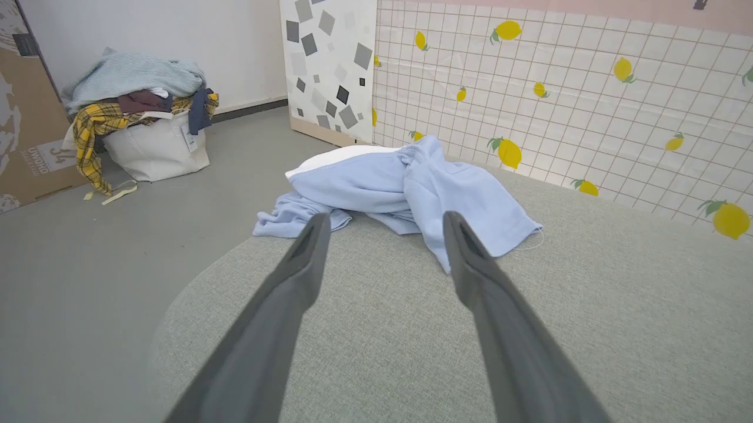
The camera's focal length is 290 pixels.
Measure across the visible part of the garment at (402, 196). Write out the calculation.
Real size ≈ 30.6 cm
Edge pixels: (290, 175), (537, 222)
Size in pixels = sqrt((537 - 290)^2 + (222 - 175)^2) = 251 px
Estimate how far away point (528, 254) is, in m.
0.31
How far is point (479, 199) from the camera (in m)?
0.33
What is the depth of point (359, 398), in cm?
19.7
